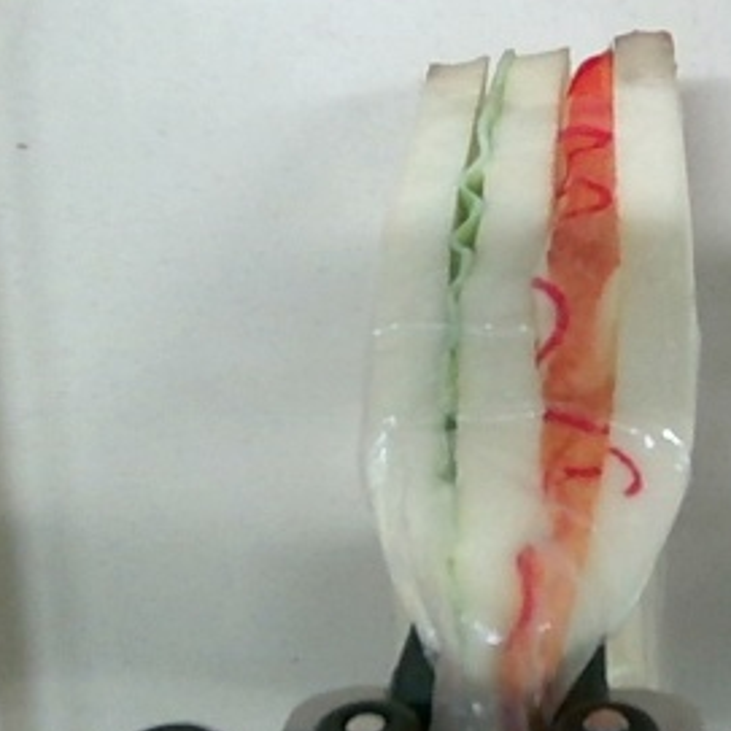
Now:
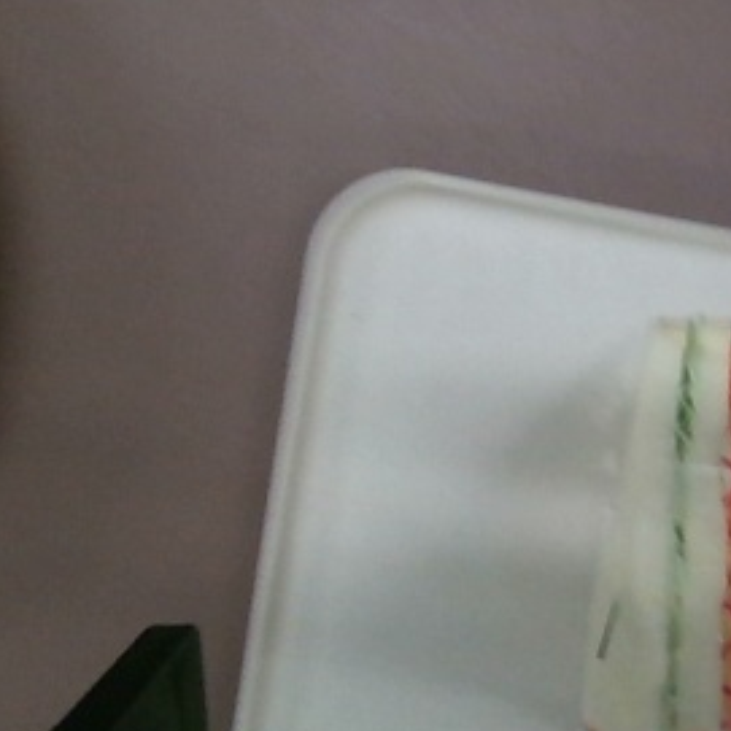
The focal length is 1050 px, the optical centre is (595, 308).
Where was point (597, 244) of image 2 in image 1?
out of view
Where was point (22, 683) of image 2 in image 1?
out of view
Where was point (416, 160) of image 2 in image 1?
out of view
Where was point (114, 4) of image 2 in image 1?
out of view
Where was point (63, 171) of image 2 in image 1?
out of view
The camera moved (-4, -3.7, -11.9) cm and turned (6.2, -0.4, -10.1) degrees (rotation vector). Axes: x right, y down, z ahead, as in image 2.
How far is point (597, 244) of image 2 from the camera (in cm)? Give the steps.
Match in image 1: out of view, so can't triangulate
Estimated depth ≈ 34.7 cm
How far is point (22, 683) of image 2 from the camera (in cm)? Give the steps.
Match in image 1: out of view, so can't triangulate
Estimated depth ≈ 37.1 cm
